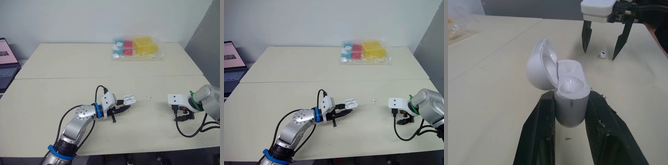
in the picture how much farther away pixel [456, 31] is than the earbud case located at [568, 86]
(in m) -> Roughly 0.331 m.
Say the depth of pixel [517, 43]. (in m) -> Roughly 0.389 m.
In this image, which is closer: pixel [477, 64] or pixel [554, 57]? -> Pixel [554, 57].
camera to pixel [564, 94] distance pls
(in m) -> Roughly 0.072 m.
Depth to pixel [653, 73], please. (in m) -> Roughly 0.273 m.
